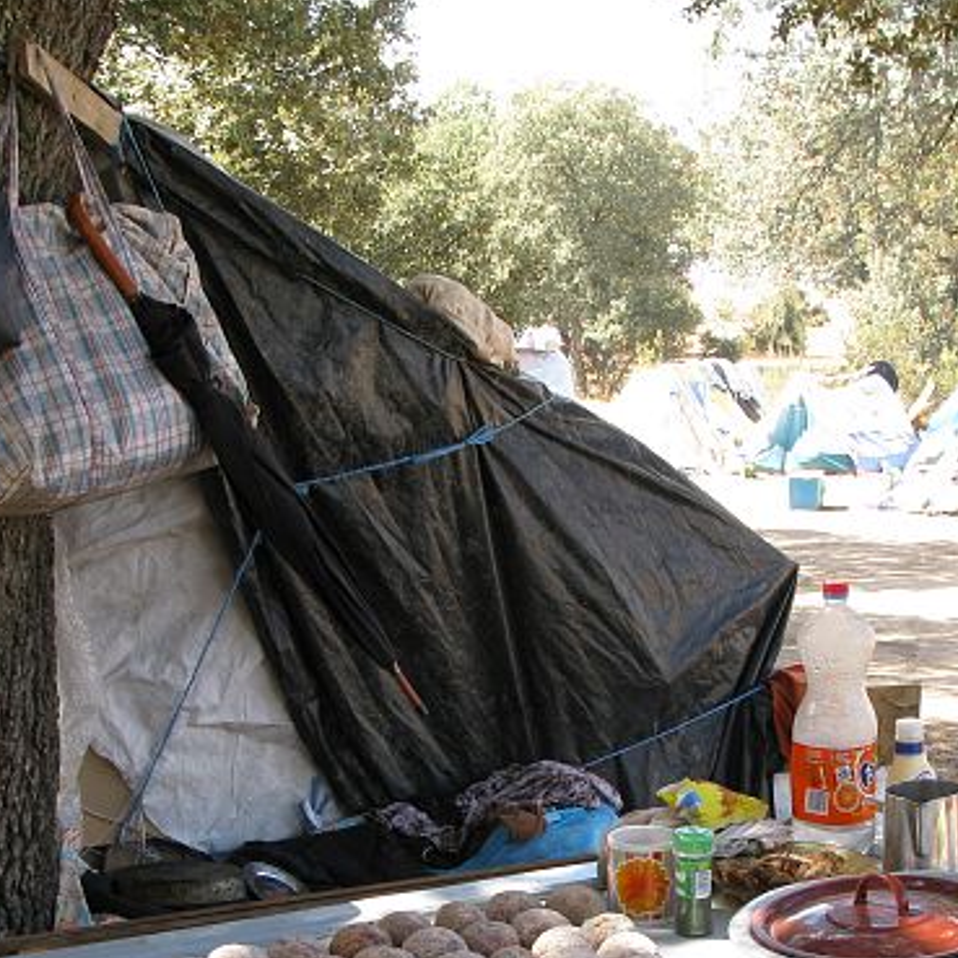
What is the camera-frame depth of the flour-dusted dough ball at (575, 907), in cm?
285.2
